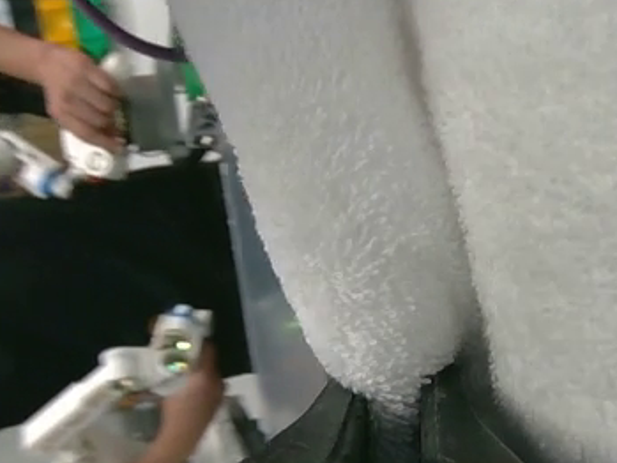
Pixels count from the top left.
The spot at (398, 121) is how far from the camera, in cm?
~11.6 cm
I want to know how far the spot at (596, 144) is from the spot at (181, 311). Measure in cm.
~91.8 cm
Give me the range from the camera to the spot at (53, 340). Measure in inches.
~36.2 in
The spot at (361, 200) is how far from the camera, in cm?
~11.7 cm
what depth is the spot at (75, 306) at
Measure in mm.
~933 mm
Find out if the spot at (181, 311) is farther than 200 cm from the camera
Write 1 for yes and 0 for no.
0
